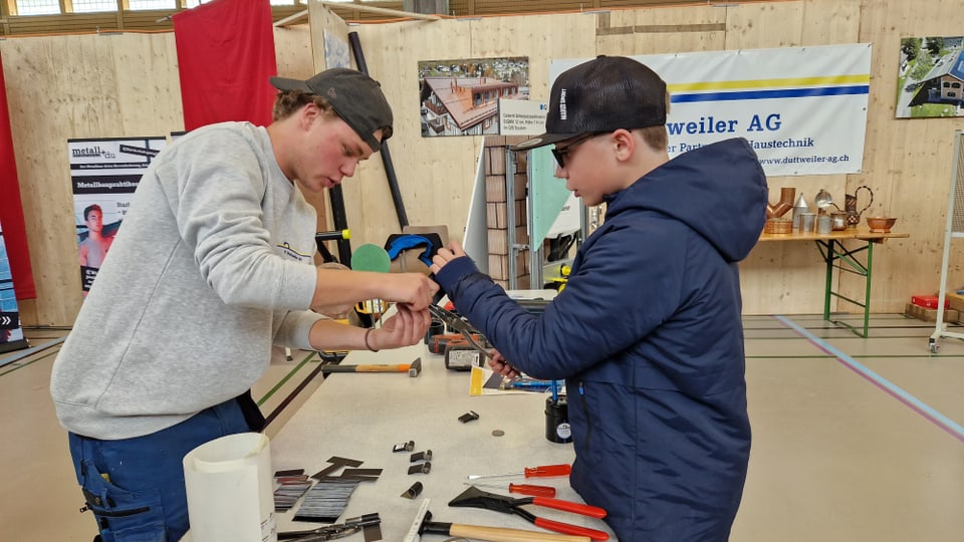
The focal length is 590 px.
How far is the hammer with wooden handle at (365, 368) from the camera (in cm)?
199.0
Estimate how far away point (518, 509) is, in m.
1.113
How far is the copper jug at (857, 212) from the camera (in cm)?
502.7
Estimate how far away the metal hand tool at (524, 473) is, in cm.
126.4
